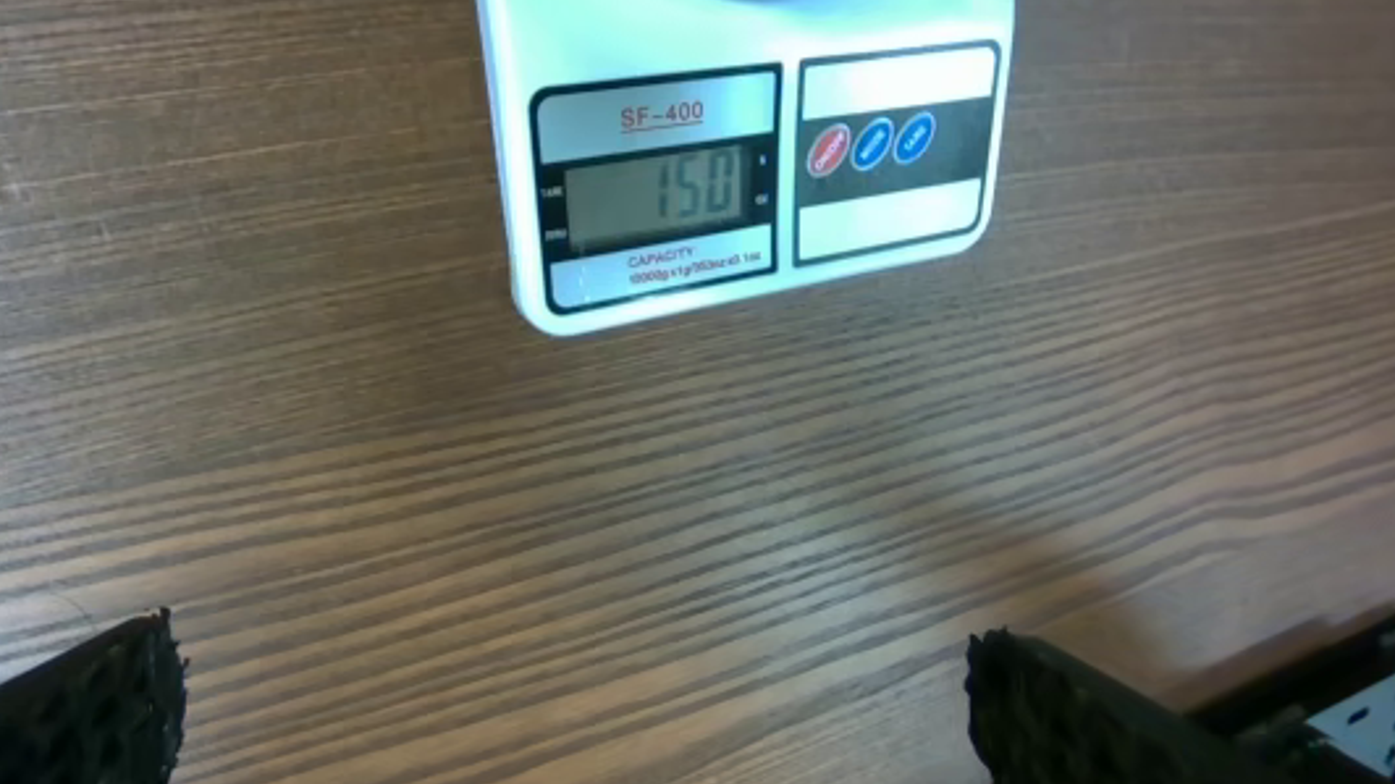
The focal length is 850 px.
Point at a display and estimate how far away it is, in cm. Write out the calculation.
Pixel: (643, 197)
Opposite edges: (650, 159), (662, 237)
Span in pixels = √((662 − 650)² + (237 − 159)²) = 79 px
True span ≈ 2.0 cm
Depth = focal length × true span / span in pixels = 850 × 2.0 / 79 = 21.5 cm
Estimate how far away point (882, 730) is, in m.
0.321
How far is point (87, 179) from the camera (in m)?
0.183
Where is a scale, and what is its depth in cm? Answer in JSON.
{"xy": [748, 93], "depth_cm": 21.3}
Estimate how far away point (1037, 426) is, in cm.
31.2
